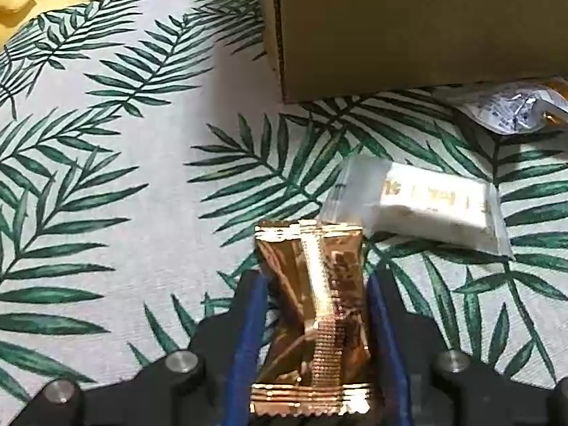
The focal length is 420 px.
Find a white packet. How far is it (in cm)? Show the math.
Location: (376, 194)
Edges: (415, 236), (429, 169)
Span in the image = √((429 - 415)² + (236 - 169)²) = 68 px
Real span ≈ 2.5 cm
Depth = focal length · real span / span in the image = 420 · 2.5 / 68 = 15.4 cm
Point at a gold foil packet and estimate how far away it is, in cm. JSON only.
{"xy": [316, 368], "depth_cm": 10.3}
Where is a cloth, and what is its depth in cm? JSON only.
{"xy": [102, 182], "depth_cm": 16.1}
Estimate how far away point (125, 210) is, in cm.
15.2
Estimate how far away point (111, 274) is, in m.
0.133
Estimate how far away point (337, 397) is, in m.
0.100
